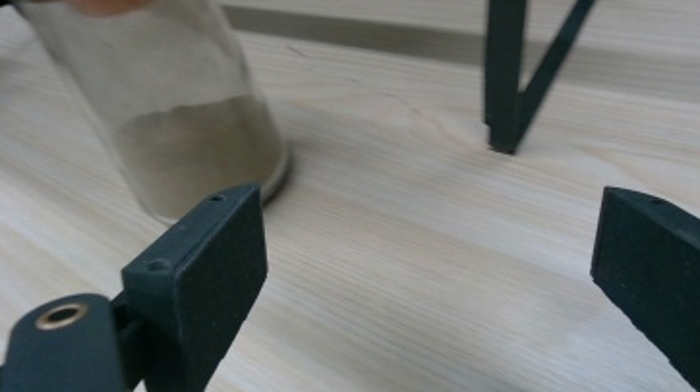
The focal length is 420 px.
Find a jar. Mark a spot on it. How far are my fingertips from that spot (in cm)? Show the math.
Where the fingertips would meet: at (423, 201), depth ≈ 11.2 cm
Jar: at (165, 101), depth ≈ 8.7 cm
Ahead = object depth - fingertip depth = 8.7 - 11.2 = -2.5 cm
Right of the fingertips ≈ -5.5 cm
Down from the fingertips ≈ -2.2 cm
Straight-line distance = √(ahead² + right² + down²) = √((-2.5)² + (-5.5)² + (-2.2)²) = 6.4 cm
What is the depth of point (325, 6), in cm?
21.7
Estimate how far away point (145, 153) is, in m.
0.091
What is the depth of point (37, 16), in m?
0.075
